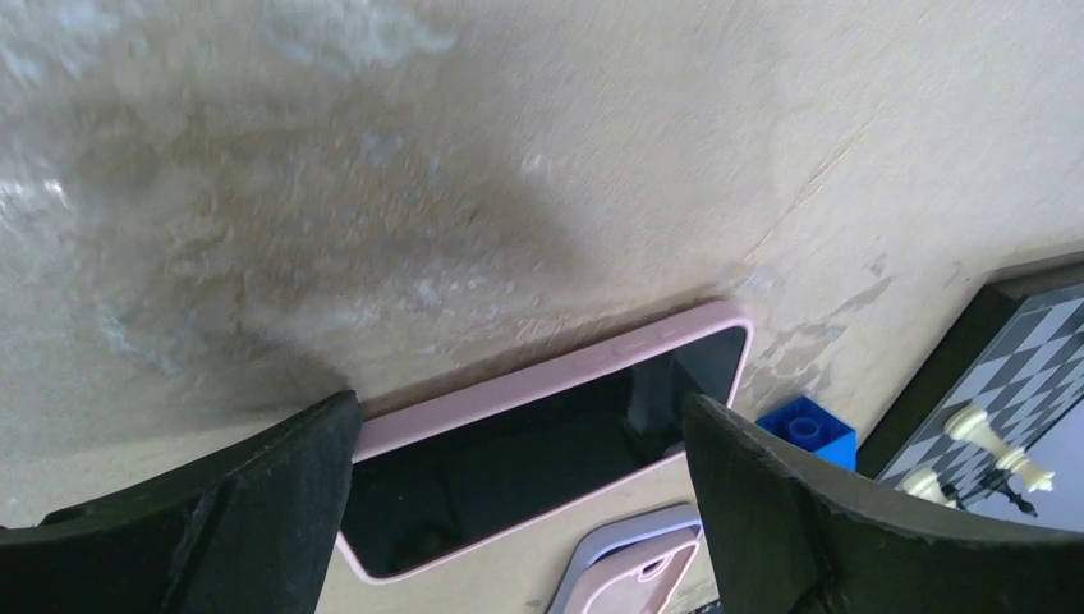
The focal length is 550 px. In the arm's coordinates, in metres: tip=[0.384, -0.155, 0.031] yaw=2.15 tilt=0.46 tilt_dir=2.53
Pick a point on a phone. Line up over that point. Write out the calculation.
Phone: pixel (517, 422)
Where the gripper would land: (495, 356)
Gap right in the picture ≈ 0.002 m
Gap up in the picture ≈ -0.021 m
Picture right, in the arm's axes = (cos(yaw), sin(yaw)) = (cos(2.15), sin(2.15)) = (-0.547, 0.837)
Picture up, in the arm's axes = (-sin(yaw), cos(yaw)) = (-0.837, -0.547)
Move = gap right · picture right + gap up · picture up = 0.002 · (-0.547, 0.837) + (-0.021) · (-0.837, -0.547) = (0.016, 0.013) m
Target = tip + move = (0.384, -0.155) + (0.016, 0.013) = (0.400, -0.142) m
Length of the move = √(0.016² + 0.013²) = 0.021 m
Already lined up (within 0.02 m)? 0.021 ≥ 0.02, so no
